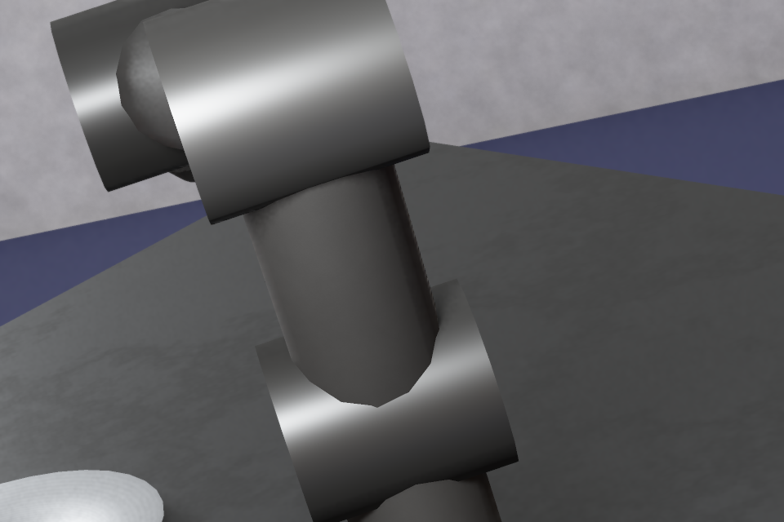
**How far into the scene is pixel (494,519), counting from the camera, in metres?**
About 1.47 m.

**Estimate depth: pixel (172,144). (Unit: metres)**
About 1.52 m.

**Of pixel (432,404) and pixel (13,497), which one is farther from the camera?**
Pixel (13,497).

**Where along the depth axis is pixel (566,244), counting from the camera, in metres?**
About 2.03 m.

